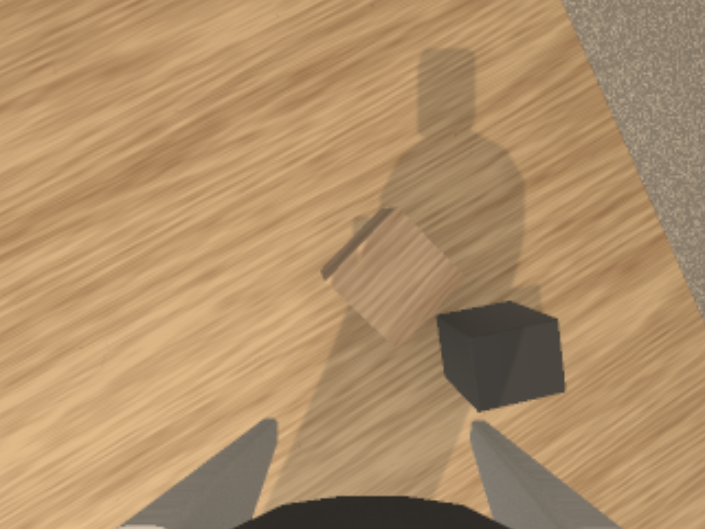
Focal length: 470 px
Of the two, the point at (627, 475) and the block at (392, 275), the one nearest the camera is the block at (392, 275).
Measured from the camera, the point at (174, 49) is 0.297 metres away.
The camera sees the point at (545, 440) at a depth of 0.348 metres.
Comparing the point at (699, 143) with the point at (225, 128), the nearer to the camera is the point at (225, 128).
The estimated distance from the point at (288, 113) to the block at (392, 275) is 0.127 metres.
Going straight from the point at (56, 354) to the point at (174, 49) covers 0.199 metres.
